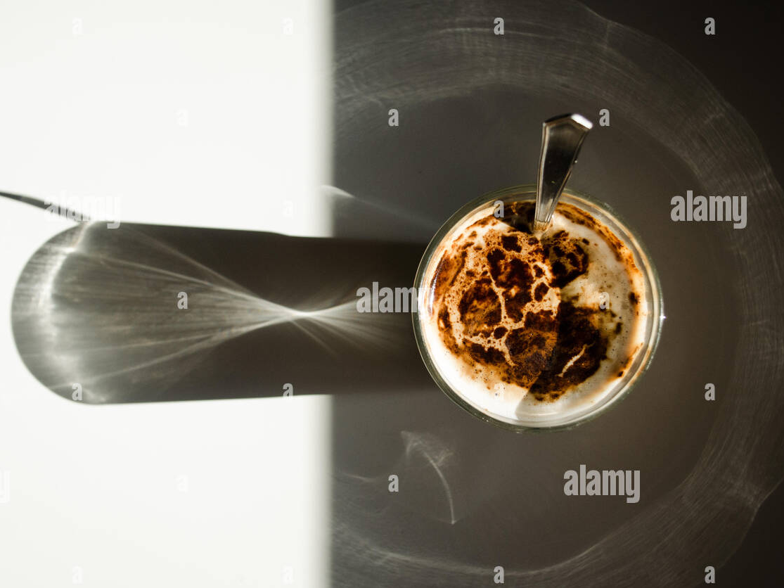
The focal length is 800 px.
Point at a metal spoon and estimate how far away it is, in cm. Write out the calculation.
Position in the image: (556, 164)
Endpoints: (535, 235), (571, 114)
Apparent size = sqrt((571 - 535)^2 + (235 - 114)^2) = 126 px
Real size ≈ 3.7 cm
Distance = focal length * real size / apparent size = 800 * 3.7 / 126 = 23.5 cm
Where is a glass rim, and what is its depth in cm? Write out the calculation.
Position in the image: (638, 255)
Endpoints: (416, 271), (659, 337)
Apparent size = sqrt((659 - 416)^2 + (337 - 271)^2) = 252 px
Real size ≈ 8.7 cm
Distance = focal length * real size / apparent size = 800 * 8.7 / 252 = 27.6 cm
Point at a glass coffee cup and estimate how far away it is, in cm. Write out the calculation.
Position in the image: (535, 311)
Endpoints: (415, 289), (659, 333)
Apparent size = sqrt((659 - 415)^2 + (333 - 289)^2) = 248 px
Real size ≈ 8.9 cm
Distance = focal length * real size / apparent size = 800 * 8.9 / 248 = 28.7 cm
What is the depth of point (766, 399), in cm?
29.9
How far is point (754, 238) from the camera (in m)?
0.299
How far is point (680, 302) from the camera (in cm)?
29.9
